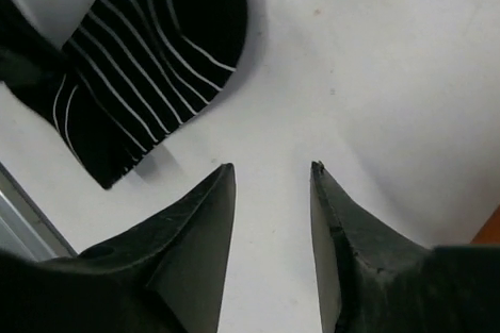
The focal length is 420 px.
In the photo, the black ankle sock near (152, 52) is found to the left of the gripper.
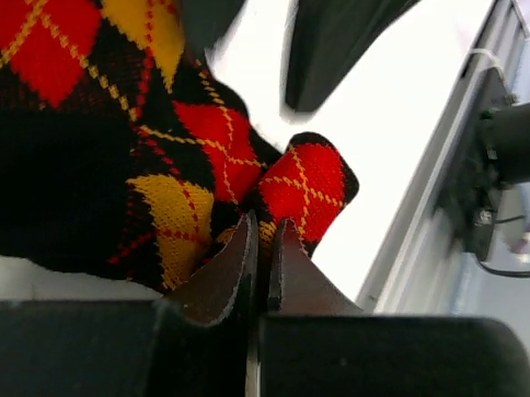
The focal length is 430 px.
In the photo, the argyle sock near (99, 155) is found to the left of the gripper.
